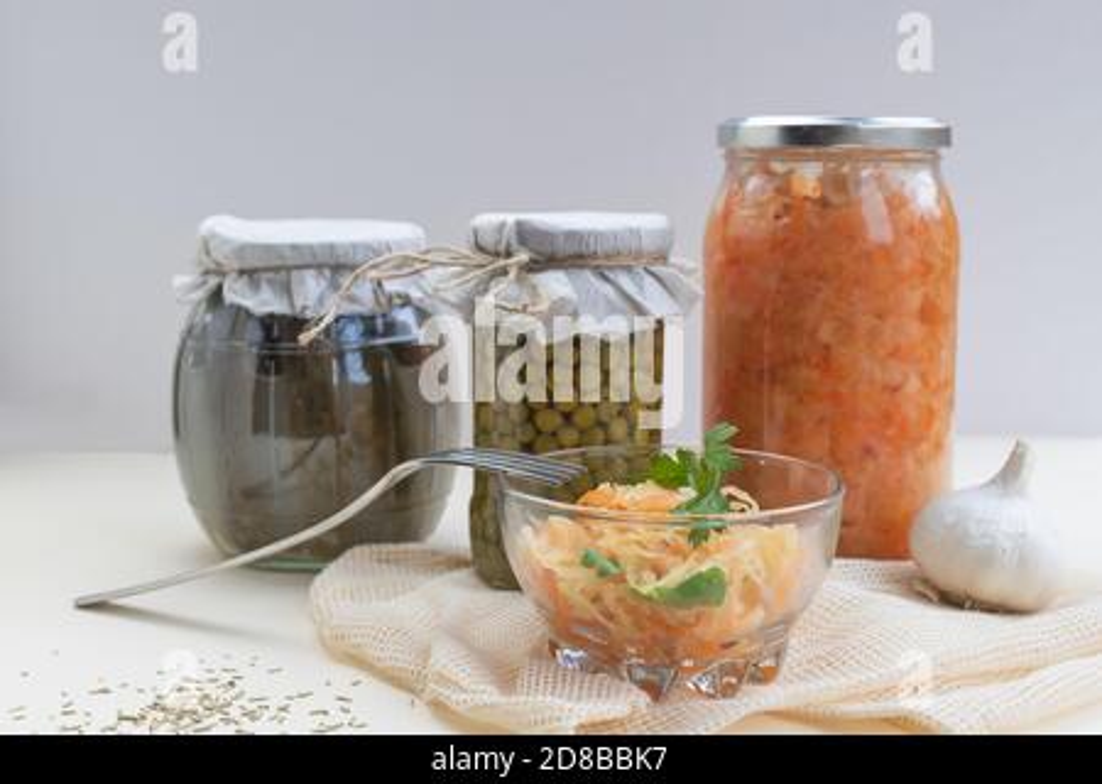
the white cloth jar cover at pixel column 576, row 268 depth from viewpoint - 94.5 centimeters.
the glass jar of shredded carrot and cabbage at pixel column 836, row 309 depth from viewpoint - 97.3 centimeters.
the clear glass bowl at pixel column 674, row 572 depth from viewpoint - 83.0 centimeters.
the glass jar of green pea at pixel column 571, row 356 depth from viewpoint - 94.3 centimeters.
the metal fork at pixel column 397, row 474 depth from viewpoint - 93.9 centimeters.
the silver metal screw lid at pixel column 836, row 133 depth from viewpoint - 95.3 centimeters.
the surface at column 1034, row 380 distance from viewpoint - 129.8 centimeters.
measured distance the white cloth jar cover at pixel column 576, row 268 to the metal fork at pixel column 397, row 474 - 10.2 centimeters.
